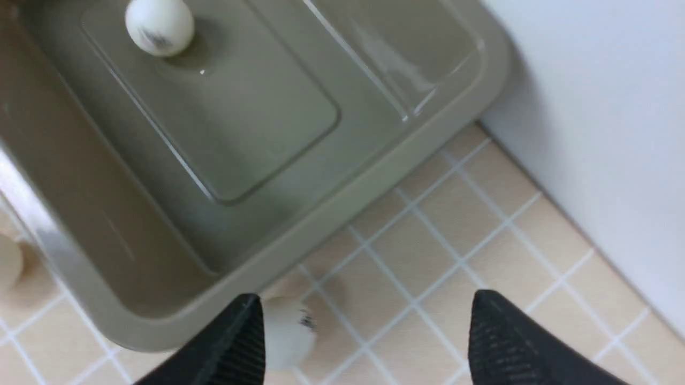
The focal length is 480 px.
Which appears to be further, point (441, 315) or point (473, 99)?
point (441, 315)

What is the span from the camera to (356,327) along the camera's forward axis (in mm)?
295

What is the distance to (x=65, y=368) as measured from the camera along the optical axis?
28.7 centimetres

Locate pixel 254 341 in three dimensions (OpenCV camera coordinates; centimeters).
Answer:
(-2.1, 3.1, 10.6)

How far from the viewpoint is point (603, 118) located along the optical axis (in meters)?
0.23

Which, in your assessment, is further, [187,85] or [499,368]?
[187,85]

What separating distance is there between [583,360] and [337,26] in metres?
0.29

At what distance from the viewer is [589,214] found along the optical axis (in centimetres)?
29.6

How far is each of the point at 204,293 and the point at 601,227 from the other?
232 mm

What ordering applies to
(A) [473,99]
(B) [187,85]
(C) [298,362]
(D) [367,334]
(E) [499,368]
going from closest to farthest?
(E) [499,368], (A) [473,99], (C) [298,362], (D) [367,334], (B) [187,85]

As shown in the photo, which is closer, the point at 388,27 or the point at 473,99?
the point at 473,99

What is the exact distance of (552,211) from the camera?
31.1 centimetres

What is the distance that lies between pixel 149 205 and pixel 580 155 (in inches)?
10.00

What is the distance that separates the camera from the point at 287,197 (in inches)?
12.10

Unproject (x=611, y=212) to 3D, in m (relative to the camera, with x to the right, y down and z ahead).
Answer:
(0.146, 0.006, 0.276)

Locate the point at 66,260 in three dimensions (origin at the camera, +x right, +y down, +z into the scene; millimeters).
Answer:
(-123, 26, 210)

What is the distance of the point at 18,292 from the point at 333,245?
0.19 m

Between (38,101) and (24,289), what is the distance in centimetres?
11.4

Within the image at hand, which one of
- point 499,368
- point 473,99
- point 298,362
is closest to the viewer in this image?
point 499,368

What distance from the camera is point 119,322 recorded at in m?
0.21

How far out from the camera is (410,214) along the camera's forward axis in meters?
0.31

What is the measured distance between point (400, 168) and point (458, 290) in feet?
0.38

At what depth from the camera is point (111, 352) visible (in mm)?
290
